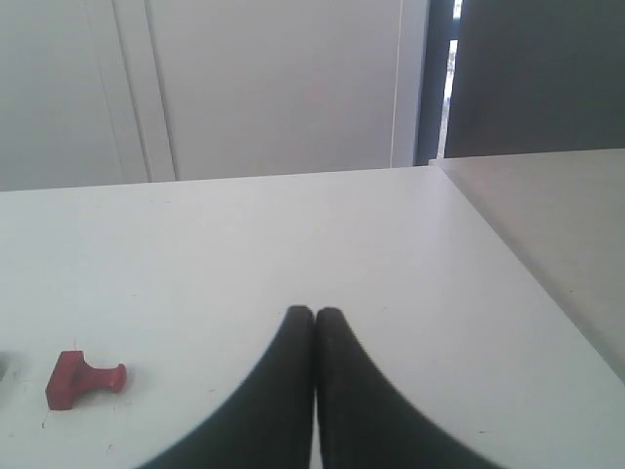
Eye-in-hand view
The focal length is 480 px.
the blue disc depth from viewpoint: no blue disc visible
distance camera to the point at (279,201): 68.1 cm
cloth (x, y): not in frame
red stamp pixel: (83,377)
